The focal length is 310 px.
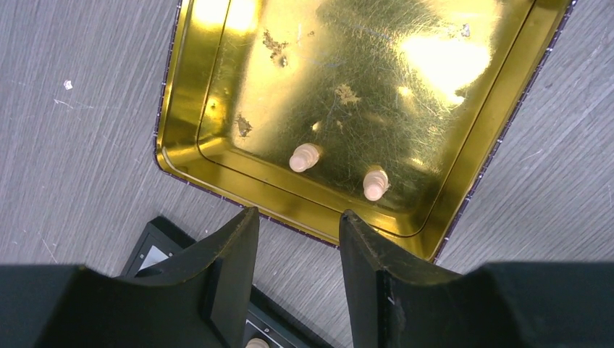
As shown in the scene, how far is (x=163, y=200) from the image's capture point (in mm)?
253

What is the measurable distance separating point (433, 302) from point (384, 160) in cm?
16.0

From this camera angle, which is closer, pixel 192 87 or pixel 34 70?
pixel 192 87

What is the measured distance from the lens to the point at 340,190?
212 millimetres

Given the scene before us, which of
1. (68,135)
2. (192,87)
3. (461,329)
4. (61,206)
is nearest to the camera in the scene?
(461,329)

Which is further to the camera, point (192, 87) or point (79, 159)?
point (79, 159)

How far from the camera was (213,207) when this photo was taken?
0.24 meters

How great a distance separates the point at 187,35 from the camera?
16.6 centimetres

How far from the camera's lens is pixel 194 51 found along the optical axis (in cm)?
17.9

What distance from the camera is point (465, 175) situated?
16.2 cm

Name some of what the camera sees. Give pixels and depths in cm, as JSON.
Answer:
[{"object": "yellow tray", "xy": [188, 109], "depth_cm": 19.4}]

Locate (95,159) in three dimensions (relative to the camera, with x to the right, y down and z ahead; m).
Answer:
(-0.174, -0.016, 0.260)

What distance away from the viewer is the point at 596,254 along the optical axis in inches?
7.37

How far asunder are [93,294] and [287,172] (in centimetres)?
18.2

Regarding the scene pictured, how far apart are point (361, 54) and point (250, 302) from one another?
0.19 m

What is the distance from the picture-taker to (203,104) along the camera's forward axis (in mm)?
209

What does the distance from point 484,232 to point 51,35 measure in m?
0.35

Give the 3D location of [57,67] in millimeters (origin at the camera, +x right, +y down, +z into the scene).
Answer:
(-197, -89, 248)
